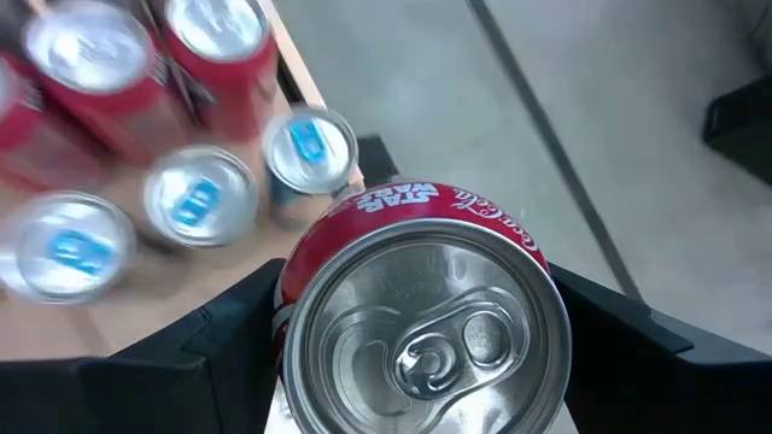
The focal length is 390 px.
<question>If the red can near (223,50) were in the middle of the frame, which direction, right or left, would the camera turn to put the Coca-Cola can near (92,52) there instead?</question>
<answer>left</answer>
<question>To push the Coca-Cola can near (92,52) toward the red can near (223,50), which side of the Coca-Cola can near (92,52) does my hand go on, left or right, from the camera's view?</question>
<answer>left</answer>
